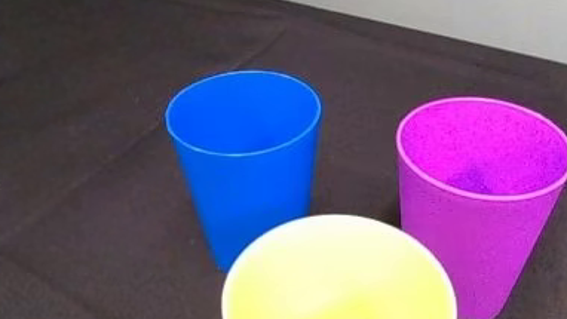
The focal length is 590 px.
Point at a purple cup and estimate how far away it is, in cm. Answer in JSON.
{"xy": [486, 165], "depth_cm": 25.2}
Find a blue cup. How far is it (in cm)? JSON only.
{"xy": [242, 125], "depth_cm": 27.9}
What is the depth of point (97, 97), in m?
0.41
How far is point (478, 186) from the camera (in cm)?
25.9
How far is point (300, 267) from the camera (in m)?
0.18
